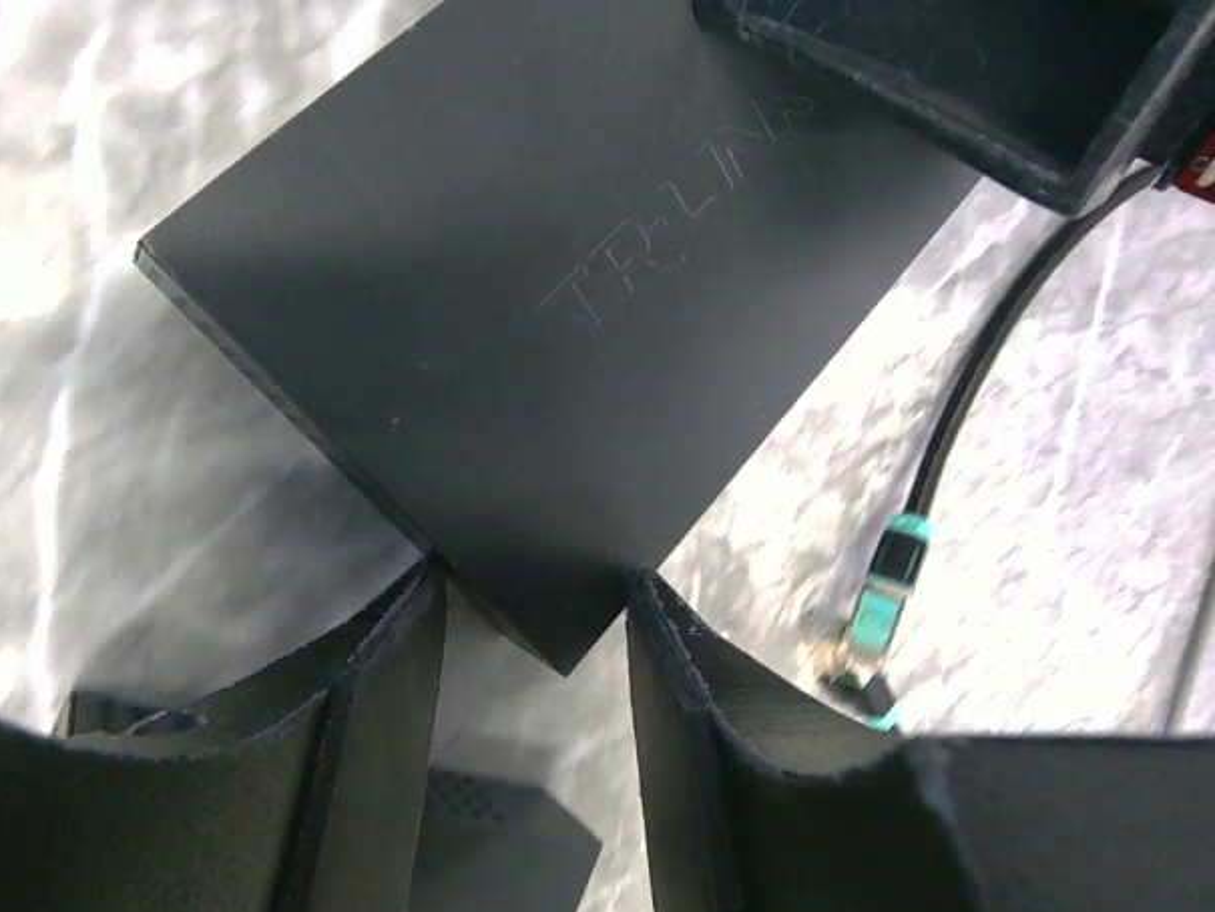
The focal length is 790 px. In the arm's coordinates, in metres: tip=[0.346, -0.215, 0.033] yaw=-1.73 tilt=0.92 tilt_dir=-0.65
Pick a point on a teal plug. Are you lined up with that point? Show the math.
Teal plug: at (892, 591)
Where the gripper would land if lowered vertically: (538, 580)
Offset right in the picture ≈ 0.103 m
Offset up in the picture ≈ -0.014 m
Picture right, in the arm's axes = (cos(yaw), sin(yaw)) = (cos(-1.73), sin(-1.73)) = (-0.159, -0.987)
Picture up, in the arm's axes = (-sin(yaw), cos(yaw)) = (0.987, -0.159)
Move = offset right × picture right + offset up × picture up = 0.103 × (-0.159, -0.987) + (-0.014) × (0.987, -0.159) = (-0.030, -0.099) m
Target = tip + move = (0.346, -0.215) + (-0.030, -0.099) = (0.316, -0.314) m
Distance to move = √((-0.030)² + (-0.099)²) = 0.103 m
Lined up (within 0.02 m)? 0.103 ≥ 0.02, so no
